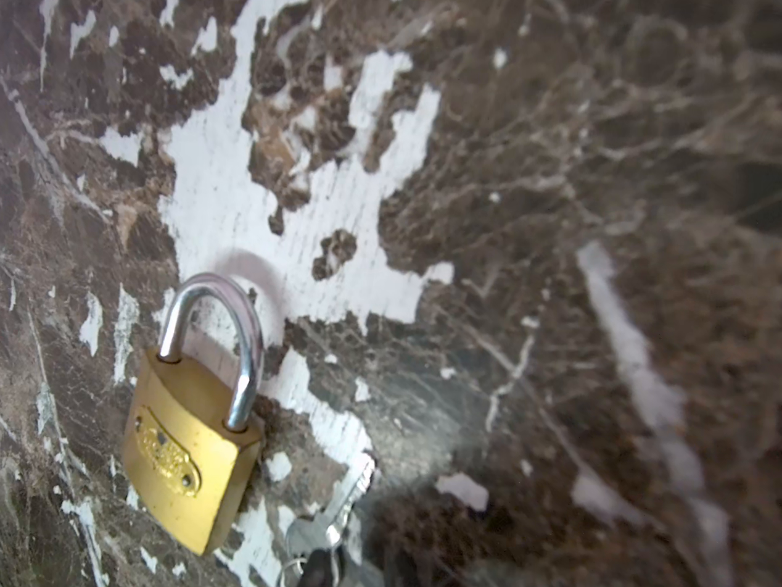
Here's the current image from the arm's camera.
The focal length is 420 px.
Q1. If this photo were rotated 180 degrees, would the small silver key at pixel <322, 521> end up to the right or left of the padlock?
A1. left

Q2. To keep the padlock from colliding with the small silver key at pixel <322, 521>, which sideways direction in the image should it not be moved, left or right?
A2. right

